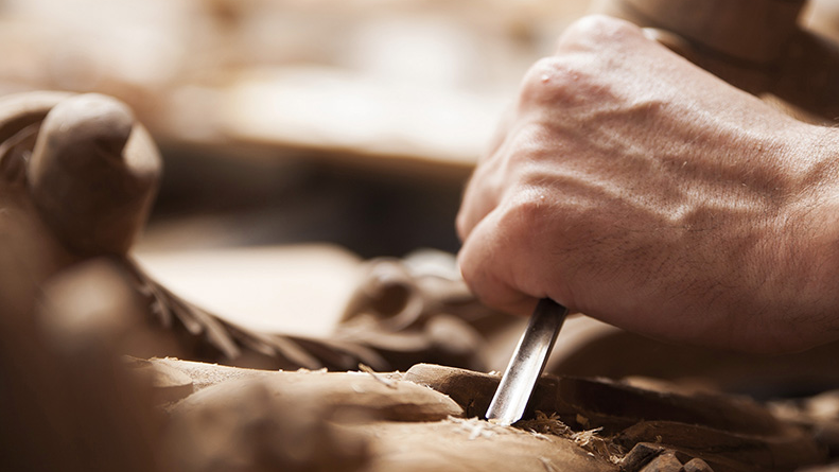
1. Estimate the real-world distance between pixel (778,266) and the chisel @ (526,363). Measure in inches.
around 2.8 inches
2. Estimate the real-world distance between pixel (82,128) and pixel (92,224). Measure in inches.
around 1.2 inches
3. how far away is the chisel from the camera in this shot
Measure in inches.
around 13.7 inches
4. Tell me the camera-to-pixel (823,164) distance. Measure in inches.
around 13.3 inches
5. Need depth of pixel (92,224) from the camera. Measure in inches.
around 14.7 inches
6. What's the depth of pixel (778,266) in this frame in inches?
around 13.2 inches
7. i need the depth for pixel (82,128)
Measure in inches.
around 14.2 inches
